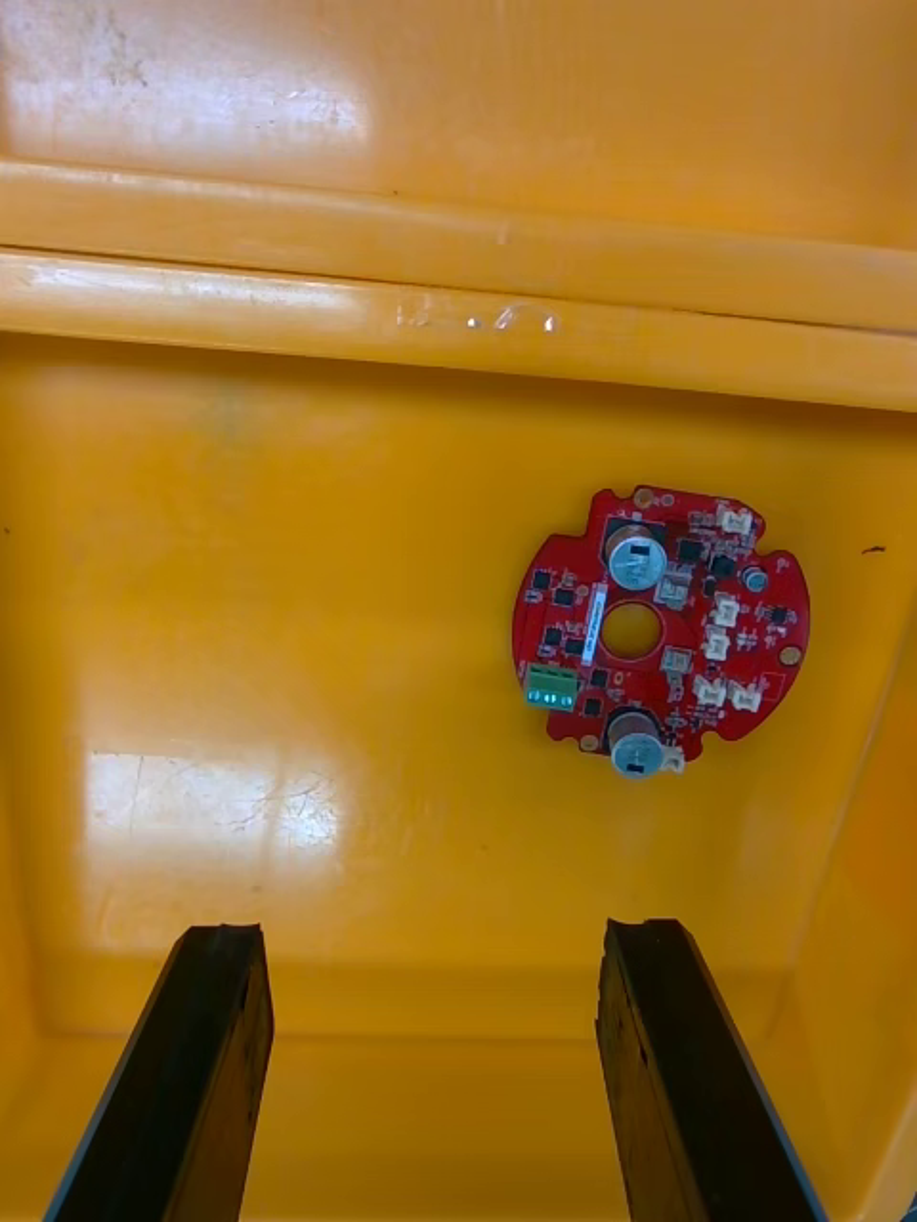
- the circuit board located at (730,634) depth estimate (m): 0.231
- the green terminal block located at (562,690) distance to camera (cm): 23.2
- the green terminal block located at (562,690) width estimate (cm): 1.6
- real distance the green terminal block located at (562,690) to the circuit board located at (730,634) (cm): 5.5
